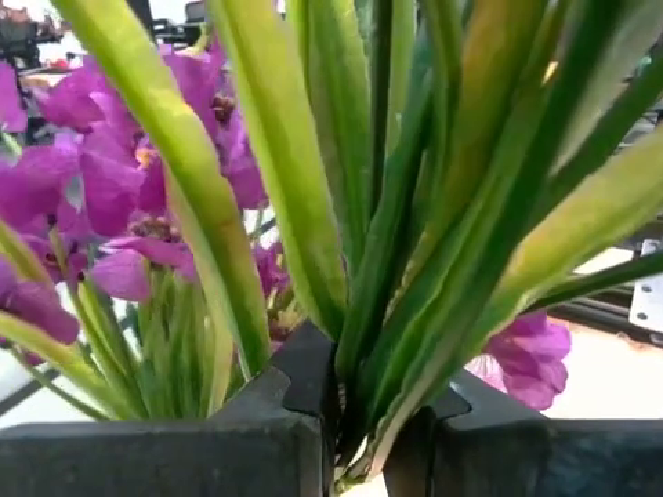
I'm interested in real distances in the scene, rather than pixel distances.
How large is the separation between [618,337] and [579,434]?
533 millimetres

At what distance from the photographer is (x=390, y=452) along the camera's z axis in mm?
77

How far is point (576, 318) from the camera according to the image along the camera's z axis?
1.675 ft

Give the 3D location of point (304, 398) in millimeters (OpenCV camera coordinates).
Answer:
(-4, 21, 63)

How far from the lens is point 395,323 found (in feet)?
0.255

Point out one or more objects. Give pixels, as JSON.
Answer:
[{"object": "green stems", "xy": [344, 276]}]

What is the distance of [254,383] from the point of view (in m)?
0.068

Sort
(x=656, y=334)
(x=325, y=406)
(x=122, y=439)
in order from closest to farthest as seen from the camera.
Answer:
(x=122, y=439) → (x=325, y=406) → (x=656, y=334)

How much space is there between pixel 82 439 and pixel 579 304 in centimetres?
56.6

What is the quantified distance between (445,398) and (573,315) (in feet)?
1.696

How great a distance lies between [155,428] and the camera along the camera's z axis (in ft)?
0.114

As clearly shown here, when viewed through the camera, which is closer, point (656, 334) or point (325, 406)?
point (325, 406)

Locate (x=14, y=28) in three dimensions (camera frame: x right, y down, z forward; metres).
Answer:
(-2.090, -1.453, 2.823)

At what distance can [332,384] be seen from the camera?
0.237ft

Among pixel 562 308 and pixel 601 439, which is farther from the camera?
pixel 562 308

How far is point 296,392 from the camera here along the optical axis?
65 millimetres

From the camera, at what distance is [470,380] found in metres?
0.070
